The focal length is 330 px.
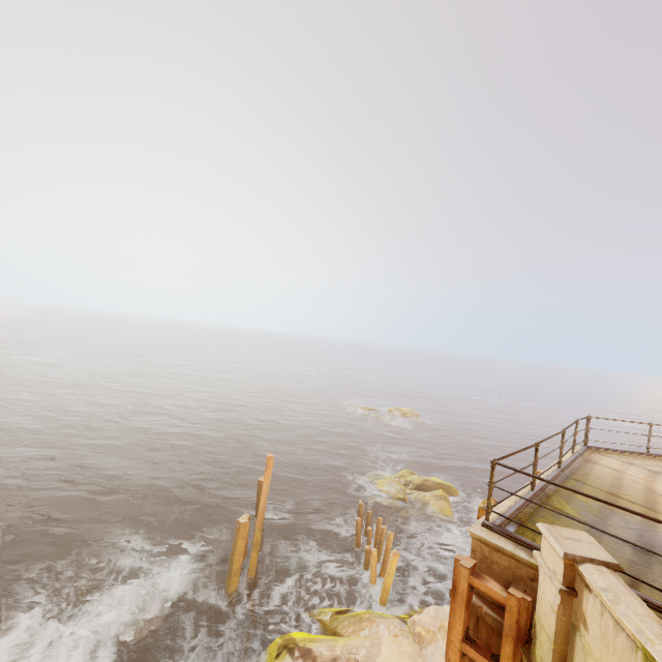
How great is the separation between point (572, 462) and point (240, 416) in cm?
3820

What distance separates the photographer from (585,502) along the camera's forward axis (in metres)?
6.35

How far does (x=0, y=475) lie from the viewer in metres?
21.4

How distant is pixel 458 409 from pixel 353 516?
4937 cm

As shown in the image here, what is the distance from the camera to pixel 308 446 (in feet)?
110

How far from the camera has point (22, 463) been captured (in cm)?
2317

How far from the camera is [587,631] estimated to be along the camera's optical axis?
3.17 metres

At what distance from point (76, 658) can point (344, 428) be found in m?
32.8

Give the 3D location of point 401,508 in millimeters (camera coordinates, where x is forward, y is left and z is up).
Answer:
(21531, -4609, -11539)

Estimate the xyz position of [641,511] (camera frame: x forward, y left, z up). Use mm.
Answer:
(6223, -5843, -3393)

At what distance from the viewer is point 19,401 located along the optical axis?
36938 millimetres

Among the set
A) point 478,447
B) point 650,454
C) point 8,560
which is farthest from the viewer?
point 478,447

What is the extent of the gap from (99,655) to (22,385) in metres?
47.8

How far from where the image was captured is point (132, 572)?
1466 cm

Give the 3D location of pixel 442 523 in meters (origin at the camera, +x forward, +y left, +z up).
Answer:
(20.34, -6.83, -11.86)

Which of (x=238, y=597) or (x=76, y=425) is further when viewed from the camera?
(x=76, y=425)

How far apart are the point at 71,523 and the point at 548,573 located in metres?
22.5

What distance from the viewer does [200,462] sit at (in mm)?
26734

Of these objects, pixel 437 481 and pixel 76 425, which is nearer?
pixel 437 481

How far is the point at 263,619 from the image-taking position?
43.1 ft

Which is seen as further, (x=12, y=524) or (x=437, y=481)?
(x=437, y=481)

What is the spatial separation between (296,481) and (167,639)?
14.0m

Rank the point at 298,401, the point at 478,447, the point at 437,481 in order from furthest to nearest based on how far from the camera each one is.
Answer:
the point at 298,401 > the point at 478,447 > the point at 437,481
